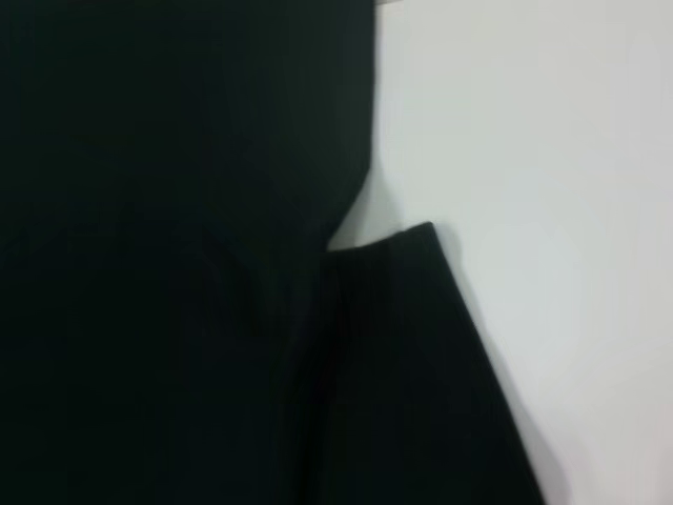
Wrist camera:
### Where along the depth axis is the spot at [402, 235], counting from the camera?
0.262 m

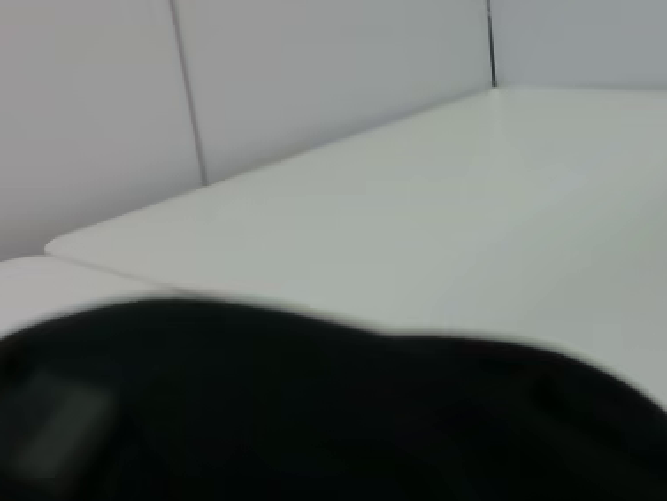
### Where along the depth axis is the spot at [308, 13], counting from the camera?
1.007 m

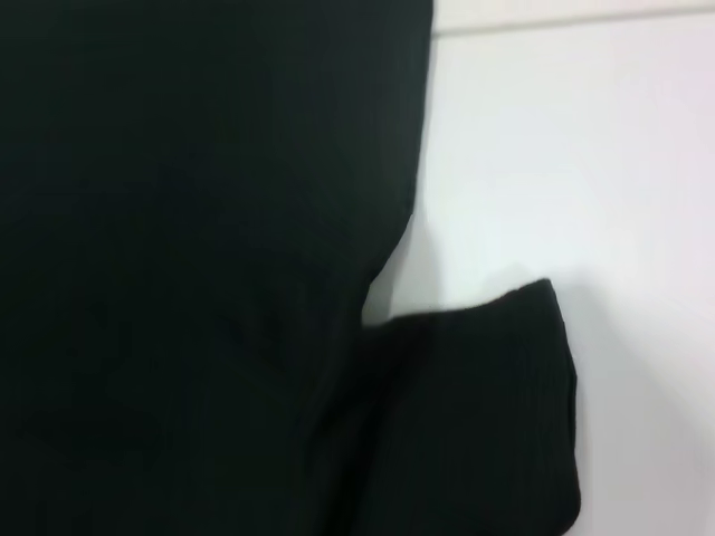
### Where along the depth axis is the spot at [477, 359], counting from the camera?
0.257 m

